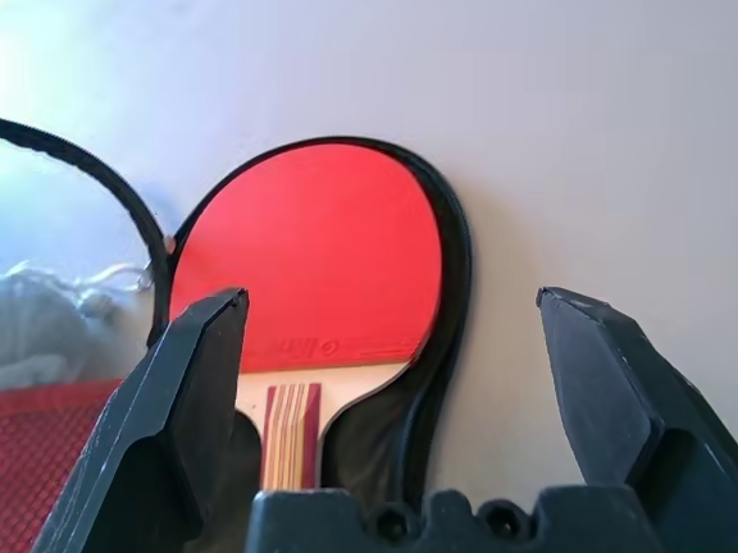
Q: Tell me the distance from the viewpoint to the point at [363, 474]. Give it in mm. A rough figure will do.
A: 216
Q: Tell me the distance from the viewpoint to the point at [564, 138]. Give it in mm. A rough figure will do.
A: 301
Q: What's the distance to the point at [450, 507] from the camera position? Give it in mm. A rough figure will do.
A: 64
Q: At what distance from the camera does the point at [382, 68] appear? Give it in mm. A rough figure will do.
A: 376
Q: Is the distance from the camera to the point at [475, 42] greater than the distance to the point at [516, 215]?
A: Yep
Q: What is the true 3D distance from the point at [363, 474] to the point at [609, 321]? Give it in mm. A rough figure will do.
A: 147
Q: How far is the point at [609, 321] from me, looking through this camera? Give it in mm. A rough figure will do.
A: 100
